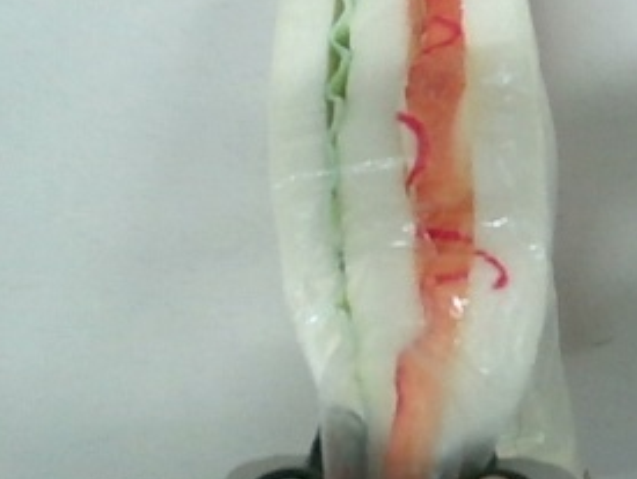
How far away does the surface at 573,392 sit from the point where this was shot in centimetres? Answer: Roughly 24.1 centimeters from the viewpoint.
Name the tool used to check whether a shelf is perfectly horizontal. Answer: A spirit level
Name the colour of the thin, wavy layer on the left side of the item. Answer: Pale green
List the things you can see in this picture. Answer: A sandwich in clear wrapping, the tips of a gripper and a plain pale surface are in view.
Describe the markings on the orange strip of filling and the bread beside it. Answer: There are thin, curved red squiggles scattered over them.
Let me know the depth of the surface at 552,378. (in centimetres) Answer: 14.0 centimeters from the camera.
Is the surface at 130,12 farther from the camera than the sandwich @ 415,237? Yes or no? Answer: yes
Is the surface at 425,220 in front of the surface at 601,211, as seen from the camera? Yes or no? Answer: yes
